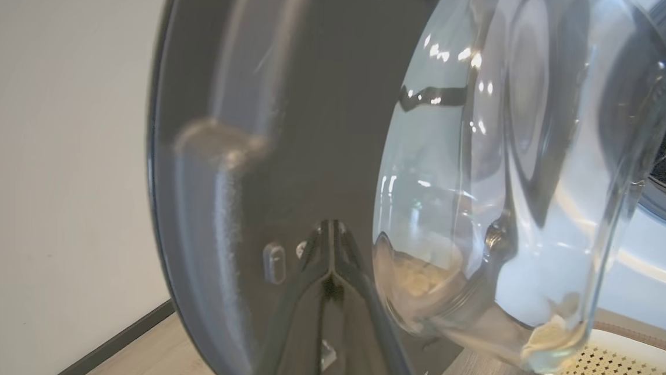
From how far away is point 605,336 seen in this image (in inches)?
16.65

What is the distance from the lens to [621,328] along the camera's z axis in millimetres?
416

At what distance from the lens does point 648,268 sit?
378mm

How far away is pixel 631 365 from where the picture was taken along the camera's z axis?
40.5 cm

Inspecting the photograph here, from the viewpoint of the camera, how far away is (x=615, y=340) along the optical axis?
16.37 inches

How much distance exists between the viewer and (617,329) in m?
0.418

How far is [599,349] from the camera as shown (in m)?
0.428
